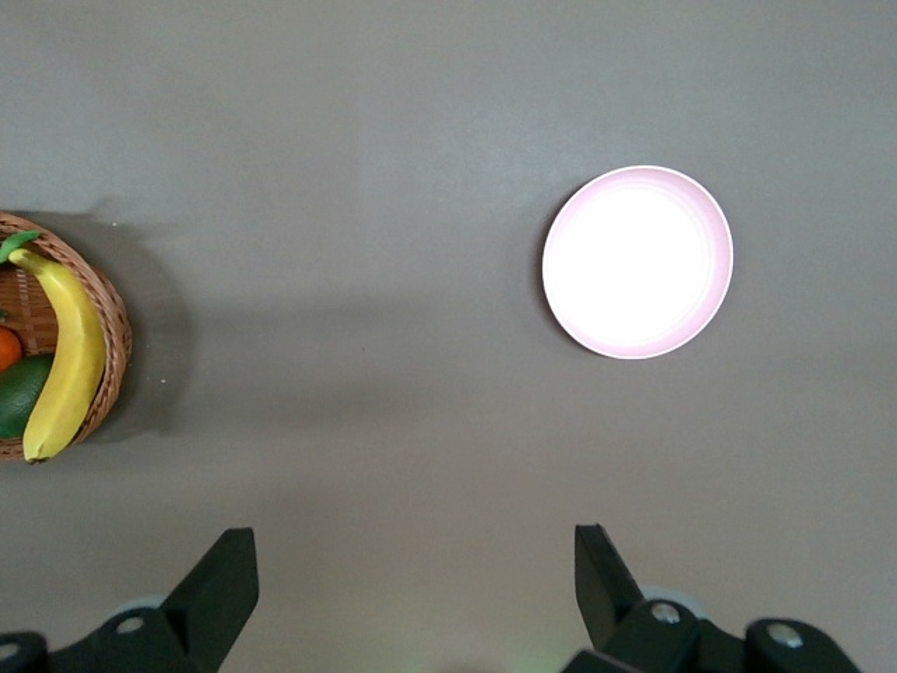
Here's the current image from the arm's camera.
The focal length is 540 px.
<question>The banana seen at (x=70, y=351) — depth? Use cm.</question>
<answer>approx. 51.4 cm</answer>
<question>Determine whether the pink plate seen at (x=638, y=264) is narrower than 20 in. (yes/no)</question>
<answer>yes</answer>
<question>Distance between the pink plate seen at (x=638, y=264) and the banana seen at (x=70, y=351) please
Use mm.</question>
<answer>approx. 572 mm</answer>
